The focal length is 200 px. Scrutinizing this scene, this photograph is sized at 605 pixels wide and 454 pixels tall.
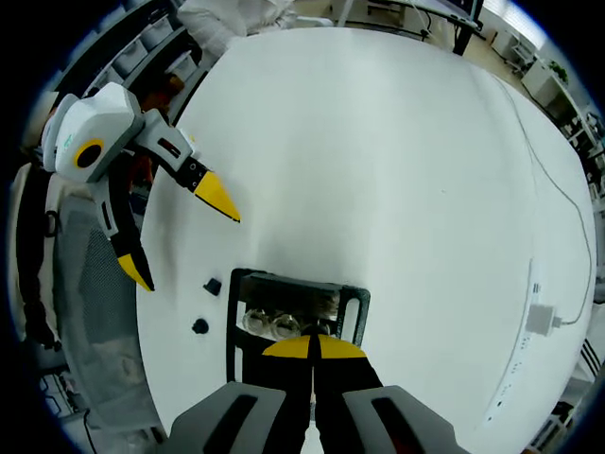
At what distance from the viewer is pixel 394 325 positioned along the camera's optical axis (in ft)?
0.562

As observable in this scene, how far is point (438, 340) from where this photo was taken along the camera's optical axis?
0.163 metres

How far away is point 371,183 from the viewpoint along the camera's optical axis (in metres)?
0.189

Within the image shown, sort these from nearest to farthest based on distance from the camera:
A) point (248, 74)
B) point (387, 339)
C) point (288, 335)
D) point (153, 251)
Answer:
point (288, 335) → point (387, 339) → point (153, 251) → point (248, 74)

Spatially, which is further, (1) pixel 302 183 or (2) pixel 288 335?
(1) pixel 302 183

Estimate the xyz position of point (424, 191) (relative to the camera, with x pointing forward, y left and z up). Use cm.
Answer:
(18.2, -11.9, 5.1)

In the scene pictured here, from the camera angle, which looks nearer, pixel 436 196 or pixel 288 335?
pixel 288 335

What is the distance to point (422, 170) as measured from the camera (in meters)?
0.185

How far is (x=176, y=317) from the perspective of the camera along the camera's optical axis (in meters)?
0.197

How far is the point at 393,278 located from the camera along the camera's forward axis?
177 mm

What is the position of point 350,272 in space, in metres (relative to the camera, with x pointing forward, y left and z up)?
(0.182, -0.036, -0.030)

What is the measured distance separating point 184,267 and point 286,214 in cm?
13.8

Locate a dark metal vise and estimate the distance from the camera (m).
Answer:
(234, 355), 0.181 m

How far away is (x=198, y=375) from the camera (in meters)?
0.186

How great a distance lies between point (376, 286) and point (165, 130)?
22.9cm

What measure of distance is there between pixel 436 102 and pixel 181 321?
1.466 feet

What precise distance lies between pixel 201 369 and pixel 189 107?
1.311ft

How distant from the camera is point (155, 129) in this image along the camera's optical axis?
0.105m

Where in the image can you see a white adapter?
[541,317]
